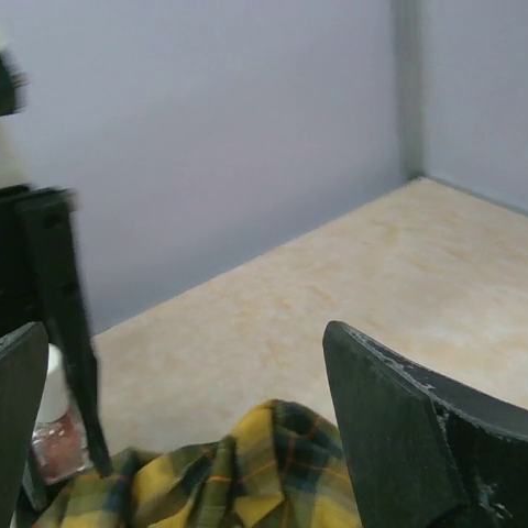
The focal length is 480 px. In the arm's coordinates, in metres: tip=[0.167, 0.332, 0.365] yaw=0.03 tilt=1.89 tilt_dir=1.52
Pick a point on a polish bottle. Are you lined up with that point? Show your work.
Polish bottle: pixel (57, 440)
Going straight down, the gripper lands: below the picture
Offset right in the picture ≈ -0.066 m
Offset up in the picture ≈ 0.009 m
Picture right, in the arm's axes = (cos(yaw), sin(yaw)) = (cos(0.03), sin(0.03)) = (1.000, 0.030)
Picture up, in the arm's axes = (-sin(yaw), cos(yaw)) = (-0.030, 1.000)
Move = offset right × picture right + offset up × picture up = -0.066 × (1.000, 0.030) + 0.009 × (-0.030, 1.000) = (-0.066, 0.007) m
New position = tip + move = (0.167, 0.332) + (-0.066, 0.007) = (0.101, 0.339) m
Length of the move = √((-0.066)² + 0.007²) = 0.066 m
Lined up (within 0.02 m)? 0.066 ≥ 0.02, so no
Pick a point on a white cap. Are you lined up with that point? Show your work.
White cap: pixel (54, 400)
Going straight down, the gripper lands: below the picture
Offset right in the picture ≈ -0.060 m
Offset up in the picture ≈ 0.011 m
Picture right, in the arm's axes = (cos(yaw), sin(yaw)) = (cos(0.03), sin(0.03)) = (1.000, 0.030)
Picture up, in the arm's axes = (-sin(yaw), cos(yaw)) = (-0.030, 1.000)
Move = offset right × picture right + offset up × picture up = -0.060 × (1.000, 0.030) + 0.011 × (-0.030, 1.000) = (-0.060, 0.009) m
New position = tip + move = (0.167, 0.332) + (-0.060, 0.009) = (0.107, 0.341) m
Length of the move = √((-0.060)² + 0.009²) = 0.061 m
Lined up (within 0.02 m)? 0.061 ≥ 0.02, so no
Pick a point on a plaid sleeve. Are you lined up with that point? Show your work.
Plaid sleeve: pixel (262, 479)
Going straight down, the gripper lands: below the picture
Offset right in the picture ≈ -0.009 m
Offset up in the picture ≈ 0.148 m
Picture right, in the arm's axes = (cos(yaw), sin(yaw)) = (cos(0.03), sin(0.03)) = (1.000, 0.030)
Picture up, in the arm's axes = (-sin(yaw), cos(yaw)) = (-0.030, 1.000)
Move = offset right × picture right + offset up × picture up = -0.009 × (1.000, 0.030) + 0.148 × (-0.030, 1.000) = (-0.013, 0.148) m
New position = tip + move = (0.167, 0.332) + (-0.013, 0.148) = (0.154, 0.480) m
Length of the move = √((-0.013)² + 0.148²) = 0.149 m
Lined up (within 0.02 m)? 0.149 ≥ 0.02, so no
